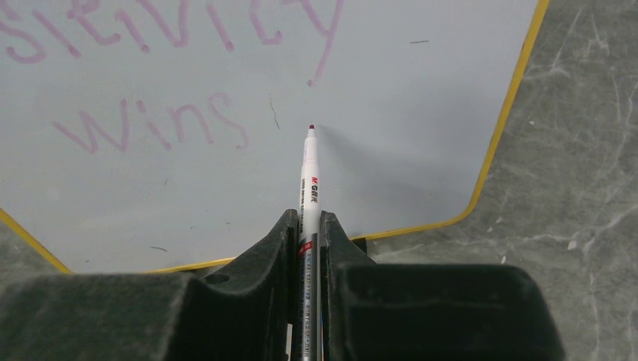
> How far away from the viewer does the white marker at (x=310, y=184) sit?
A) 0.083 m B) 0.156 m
B
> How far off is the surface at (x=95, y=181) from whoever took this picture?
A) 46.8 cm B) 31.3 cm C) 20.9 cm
C
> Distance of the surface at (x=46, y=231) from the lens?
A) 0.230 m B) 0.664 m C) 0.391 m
A
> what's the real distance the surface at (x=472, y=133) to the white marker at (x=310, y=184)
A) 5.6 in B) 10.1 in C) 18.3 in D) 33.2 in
A
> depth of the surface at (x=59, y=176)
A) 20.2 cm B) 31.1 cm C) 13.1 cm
A
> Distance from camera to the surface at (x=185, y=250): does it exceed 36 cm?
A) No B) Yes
A
